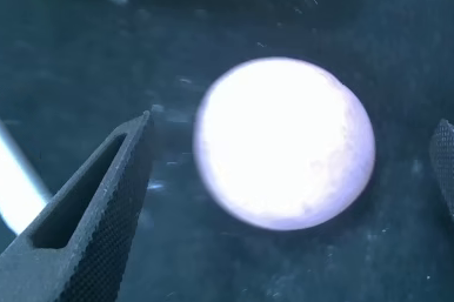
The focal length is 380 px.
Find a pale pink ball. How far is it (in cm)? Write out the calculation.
Location: (284, 134)
Opposite edges: (194, 143), (374, 143)
Apparent span = 374 - 194 = 180 px
Actual span ≈ 6.6 cm
Distance from the camera = focal length × actual span / apparent span = 380 × 6.6 / 180 = 13.9 cm
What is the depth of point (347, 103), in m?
0.132
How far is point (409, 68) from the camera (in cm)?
16.9
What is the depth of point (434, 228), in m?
0.167
